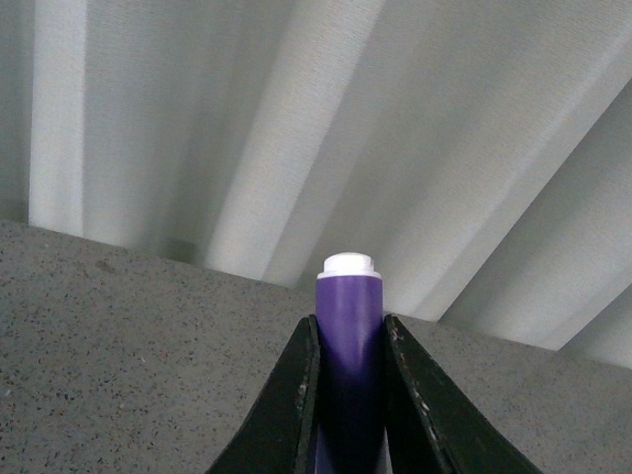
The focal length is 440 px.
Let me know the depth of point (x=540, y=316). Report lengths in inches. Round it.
18

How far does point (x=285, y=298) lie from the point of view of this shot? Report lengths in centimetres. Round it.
38

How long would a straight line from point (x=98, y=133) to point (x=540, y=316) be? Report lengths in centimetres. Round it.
43

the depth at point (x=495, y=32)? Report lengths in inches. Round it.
13

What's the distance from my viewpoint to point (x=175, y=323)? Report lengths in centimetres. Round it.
31

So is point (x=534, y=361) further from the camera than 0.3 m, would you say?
Yes.

